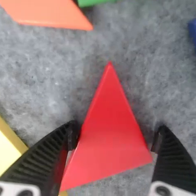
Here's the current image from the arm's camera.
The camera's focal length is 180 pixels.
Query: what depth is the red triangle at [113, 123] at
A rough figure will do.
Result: 4 in.
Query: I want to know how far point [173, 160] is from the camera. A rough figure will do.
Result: 4 in.
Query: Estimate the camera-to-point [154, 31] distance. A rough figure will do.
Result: 4 in.
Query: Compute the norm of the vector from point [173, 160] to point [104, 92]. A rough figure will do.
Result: 2 in.
